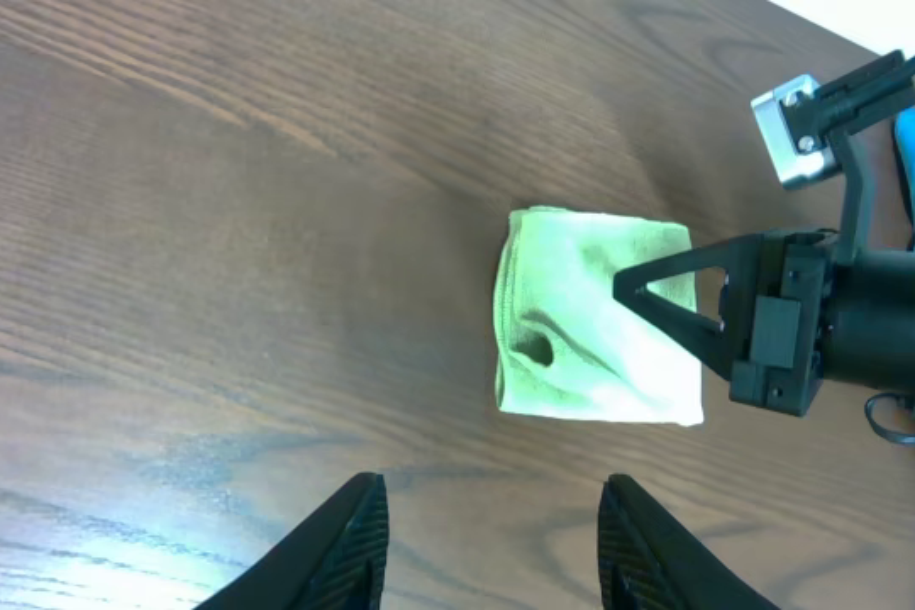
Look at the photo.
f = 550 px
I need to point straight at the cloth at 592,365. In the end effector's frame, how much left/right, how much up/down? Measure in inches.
right 2.6, down 4.7

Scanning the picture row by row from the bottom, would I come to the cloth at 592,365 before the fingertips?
no

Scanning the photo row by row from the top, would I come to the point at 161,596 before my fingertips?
no

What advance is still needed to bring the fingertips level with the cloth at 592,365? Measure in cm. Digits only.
23.3

